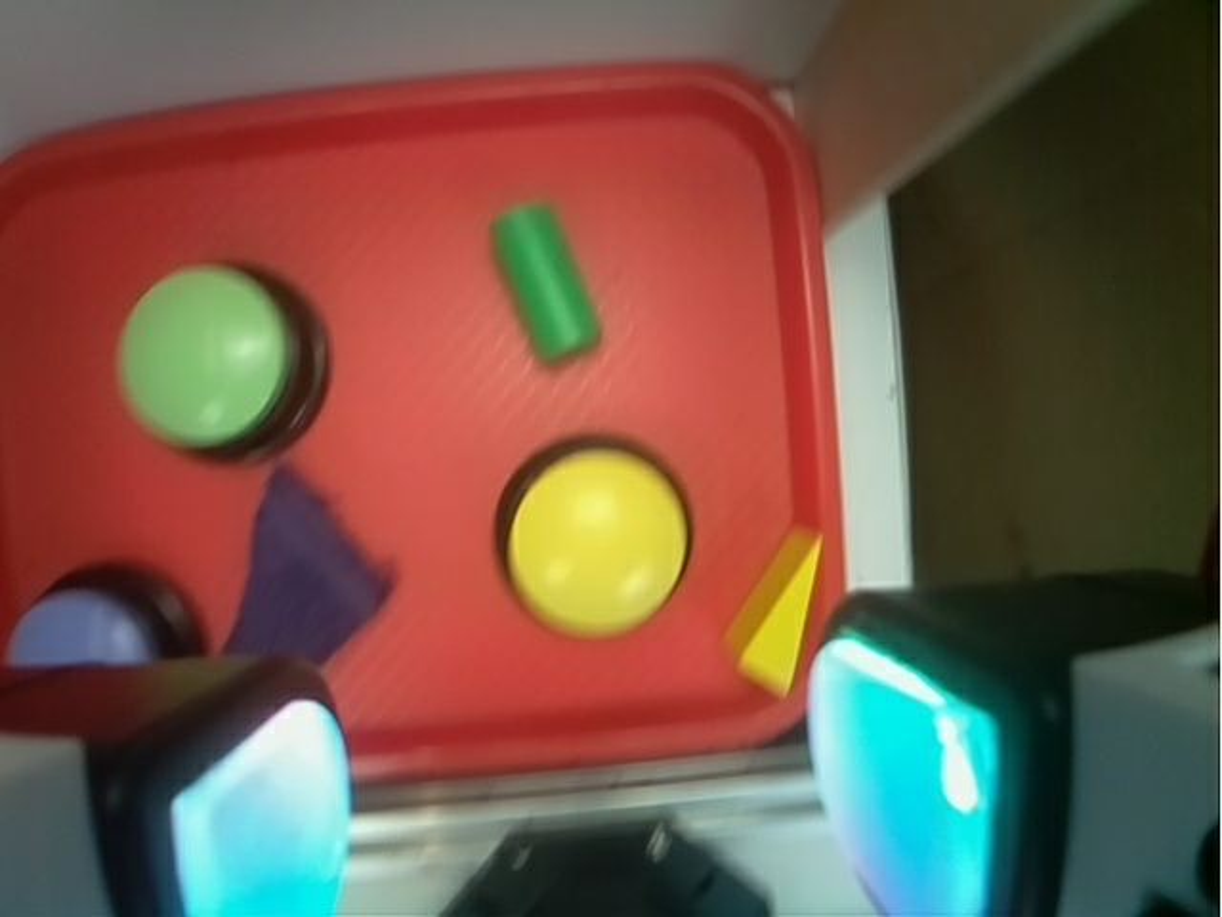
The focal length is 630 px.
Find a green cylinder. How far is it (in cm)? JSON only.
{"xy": [545, 281], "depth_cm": 25.2}
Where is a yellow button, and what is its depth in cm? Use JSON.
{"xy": [594, 537], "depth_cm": 25.1}
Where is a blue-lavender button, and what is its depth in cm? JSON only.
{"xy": [79, 627], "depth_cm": 25.3}
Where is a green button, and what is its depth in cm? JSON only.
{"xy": [203, 356], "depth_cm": 24.5}
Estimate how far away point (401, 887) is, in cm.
28.0
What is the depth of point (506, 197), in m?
0.277
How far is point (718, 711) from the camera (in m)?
0.286
